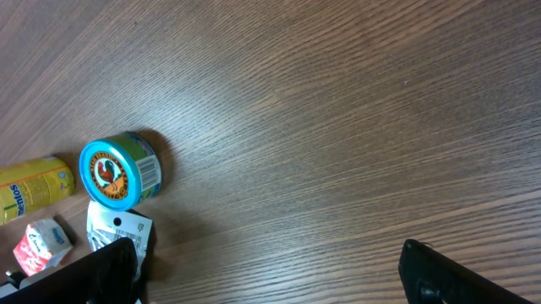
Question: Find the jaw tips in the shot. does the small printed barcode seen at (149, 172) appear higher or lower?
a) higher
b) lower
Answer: a

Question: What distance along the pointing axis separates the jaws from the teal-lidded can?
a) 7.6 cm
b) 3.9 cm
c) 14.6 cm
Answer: c

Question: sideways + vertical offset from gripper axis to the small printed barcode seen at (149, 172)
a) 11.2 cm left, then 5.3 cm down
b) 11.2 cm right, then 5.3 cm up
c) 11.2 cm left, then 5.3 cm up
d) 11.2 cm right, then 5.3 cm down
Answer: a

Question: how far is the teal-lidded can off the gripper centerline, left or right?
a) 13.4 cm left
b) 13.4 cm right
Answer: a

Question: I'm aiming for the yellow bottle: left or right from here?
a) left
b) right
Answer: a

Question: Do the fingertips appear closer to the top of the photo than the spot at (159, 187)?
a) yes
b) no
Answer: b

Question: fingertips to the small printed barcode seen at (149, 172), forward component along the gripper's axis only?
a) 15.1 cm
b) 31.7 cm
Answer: a

